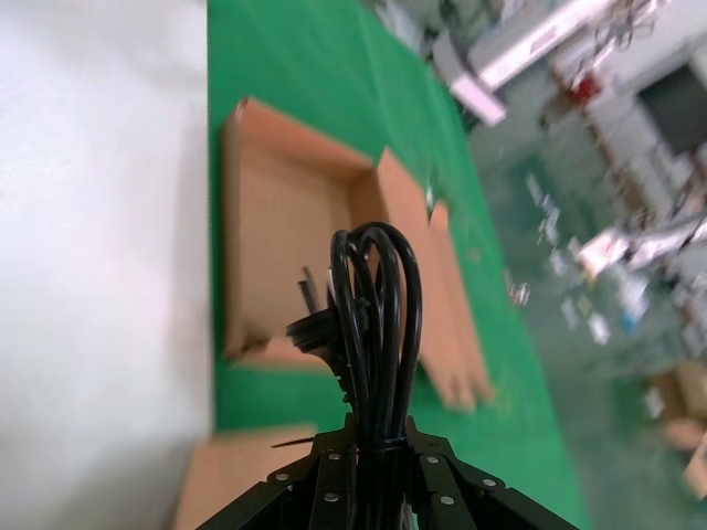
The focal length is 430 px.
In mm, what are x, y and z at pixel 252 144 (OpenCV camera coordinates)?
(-108, -130, 453)

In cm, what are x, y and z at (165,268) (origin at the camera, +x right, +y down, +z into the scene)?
(-14.2, 0.1, 32.1)

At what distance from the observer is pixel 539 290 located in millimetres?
2885

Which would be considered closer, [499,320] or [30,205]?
[30,205]

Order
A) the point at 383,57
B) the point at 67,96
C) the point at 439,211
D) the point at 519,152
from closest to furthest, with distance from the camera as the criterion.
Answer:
the point at 67,96
the point at 439,211
the point at 383,57
the point at 519,152

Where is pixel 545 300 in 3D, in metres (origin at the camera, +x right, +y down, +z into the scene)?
(1.260, 0.219, 2.872)

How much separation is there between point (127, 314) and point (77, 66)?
21.0 cm

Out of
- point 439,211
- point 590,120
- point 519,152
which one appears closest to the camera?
point 439,211

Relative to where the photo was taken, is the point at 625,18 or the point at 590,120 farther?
the point at 590,120

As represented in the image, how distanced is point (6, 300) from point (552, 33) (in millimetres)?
3375

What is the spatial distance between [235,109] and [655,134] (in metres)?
6.741

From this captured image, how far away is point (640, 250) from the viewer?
4868 millimetres

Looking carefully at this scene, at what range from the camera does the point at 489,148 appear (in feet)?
11.087

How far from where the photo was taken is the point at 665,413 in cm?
337.1

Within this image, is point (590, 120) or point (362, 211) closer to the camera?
point (362, 211)

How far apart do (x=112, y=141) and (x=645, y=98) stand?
23.050 ft

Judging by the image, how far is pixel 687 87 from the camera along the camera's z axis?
5384 mm

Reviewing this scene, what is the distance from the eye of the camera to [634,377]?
3.481 meters

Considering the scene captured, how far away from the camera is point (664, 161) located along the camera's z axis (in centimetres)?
545.4

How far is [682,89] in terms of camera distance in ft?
17.782

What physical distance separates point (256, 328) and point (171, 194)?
0.138 m

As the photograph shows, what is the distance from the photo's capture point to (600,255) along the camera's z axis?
3.646 meters

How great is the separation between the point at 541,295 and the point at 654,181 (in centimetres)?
387.3
